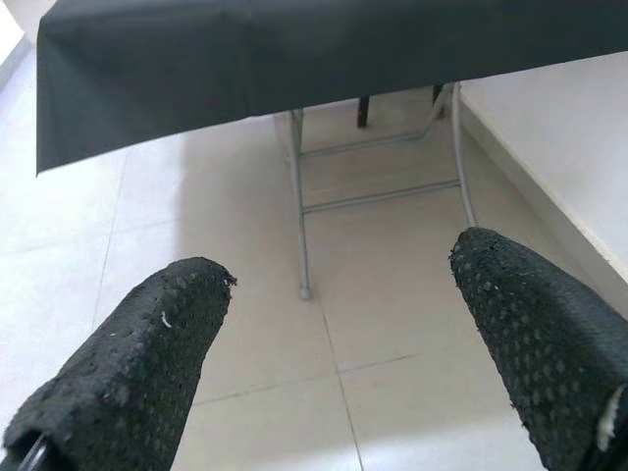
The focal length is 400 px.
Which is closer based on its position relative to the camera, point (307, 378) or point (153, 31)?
point (153, 31)

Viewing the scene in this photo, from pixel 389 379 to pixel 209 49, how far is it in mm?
721

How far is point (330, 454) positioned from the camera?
0.77 meters

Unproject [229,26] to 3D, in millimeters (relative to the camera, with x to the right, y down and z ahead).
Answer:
(-85, -198, 377)

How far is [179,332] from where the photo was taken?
0.239 feet

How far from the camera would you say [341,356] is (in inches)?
35.14

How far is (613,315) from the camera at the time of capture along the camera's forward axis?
0.209ft

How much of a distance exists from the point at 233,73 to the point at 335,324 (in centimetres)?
67.2

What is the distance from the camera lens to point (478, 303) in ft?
0.29

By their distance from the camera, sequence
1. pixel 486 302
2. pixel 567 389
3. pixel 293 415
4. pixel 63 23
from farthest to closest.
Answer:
pixel 293 415 → pixel 63 23 → pixel 486 302 → pixel 567 389

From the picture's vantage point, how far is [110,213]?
1256 millimetres

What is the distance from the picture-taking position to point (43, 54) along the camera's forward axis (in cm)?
36.3

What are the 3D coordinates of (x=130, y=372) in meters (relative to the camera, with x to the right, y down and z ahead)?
(-0.028, 0.020, 0.059)

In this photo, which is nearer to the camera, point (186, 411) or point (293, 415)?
point (186, 411)

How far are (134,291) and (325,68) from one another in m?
0.39

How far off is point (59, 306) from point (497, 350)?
1202mm

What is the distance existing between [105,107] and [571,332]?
0.44 meters

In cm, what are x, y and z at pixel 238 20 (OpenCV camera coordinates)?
(-7.5, -20.4, 37.5)

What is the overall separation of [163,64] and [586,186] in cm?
89.9

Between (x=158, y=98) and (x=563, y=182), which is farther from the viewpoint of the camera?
(x=563, y=182)

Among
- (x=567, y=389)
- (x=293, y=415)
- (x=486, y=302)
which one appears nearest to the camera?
(x=567, y=389)

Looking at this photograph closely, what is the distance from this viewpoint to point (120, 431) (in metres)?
0.06

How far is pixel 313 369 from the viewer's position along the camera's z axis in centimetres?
88.0
